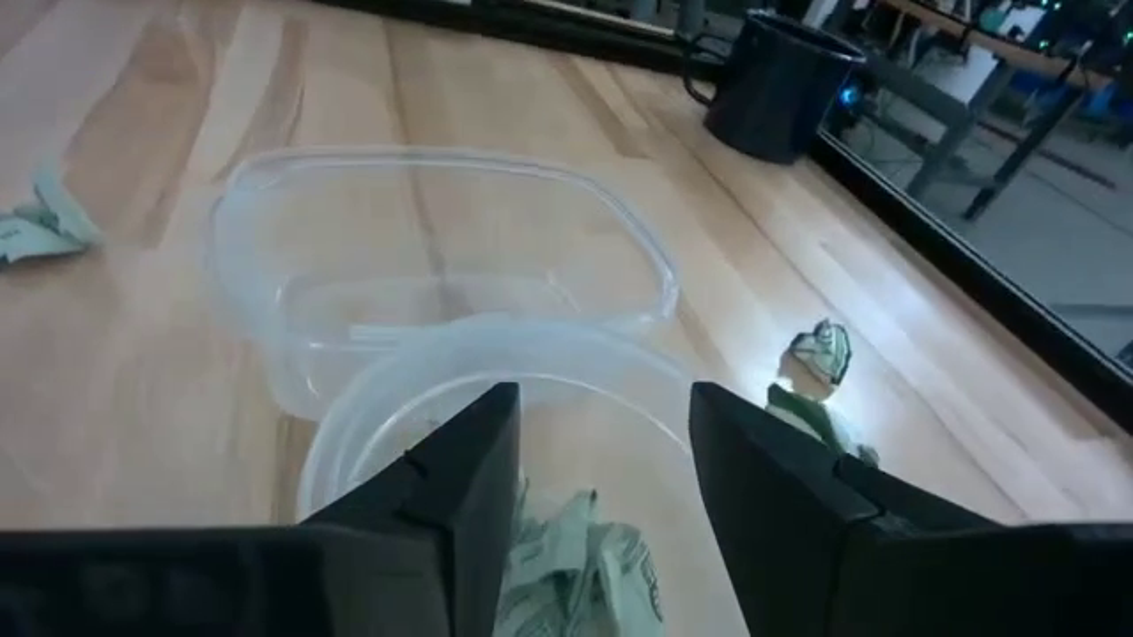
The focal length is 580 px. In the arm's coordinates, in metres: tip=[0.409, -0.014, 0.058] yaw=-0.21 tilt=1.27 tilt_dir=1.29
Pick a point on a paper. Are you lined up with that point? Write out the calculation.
Paper: pixel (48, 229)
Where the gripper would land if lowered vertically: (555, 560)
Offset right in the picture ≈ -0.173 m
Offset up in the picture ≈ 0.092 m
Picture right, in the arm's axes = (cos(yaw), sin(yaw)) = (cos(-0.21), sin(-0.21)) = (0.978, -0.208)
Picture up, in the arm's axes = (-sin(yaw), cos(yaw)) = (0.208, 0.978)
Move = offset right × picture right + offset up × picture up = -0.173 × (0.978, -0.208) + 0.092 × (0.208, 0.978) = (-0.150, 0.126) m
New position = tip + move = (0.409, -0.014) + (-0.150, 0.126) = (0.259, 0.112) m
Length of the move = √((-0.150)² + 0.126²) = 0.196 m
Lined up (within 0.02 m)? 0.196 ≥ 0.02, so no
